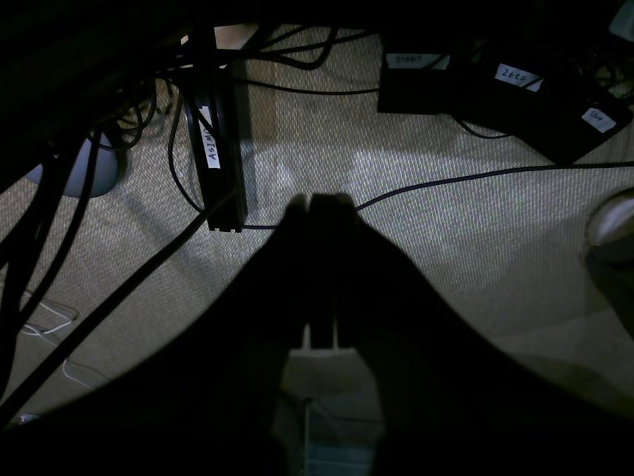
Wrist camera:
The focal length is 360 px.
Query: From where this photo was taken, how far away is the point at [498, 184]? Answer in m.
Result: That's 0.574 m.
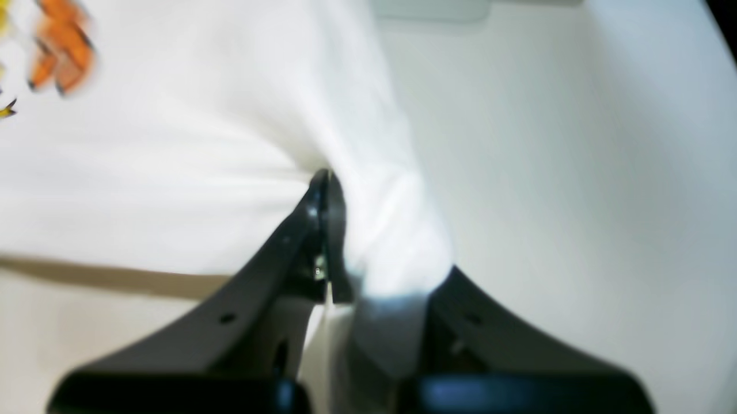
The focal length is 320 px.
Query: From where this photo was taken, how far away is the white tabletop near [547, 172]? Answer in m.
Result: That's 0.291 m.
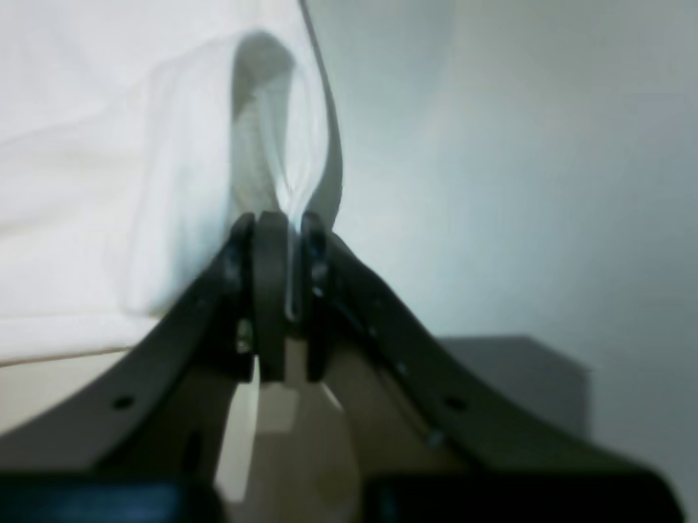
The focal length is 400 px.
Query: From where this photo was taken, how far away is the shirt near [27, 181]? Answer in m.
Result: That's 0.142 m.
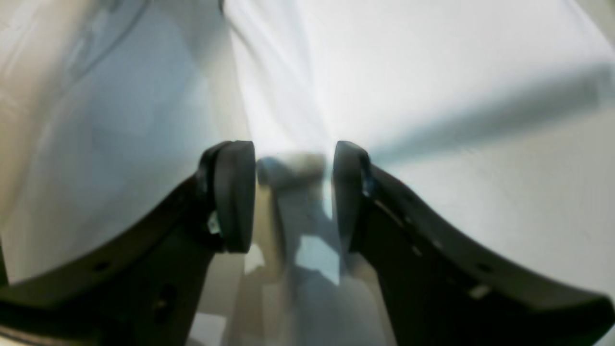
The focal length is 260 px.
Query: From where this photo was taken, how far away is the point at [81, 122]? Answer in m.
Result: That's 0.172 m.
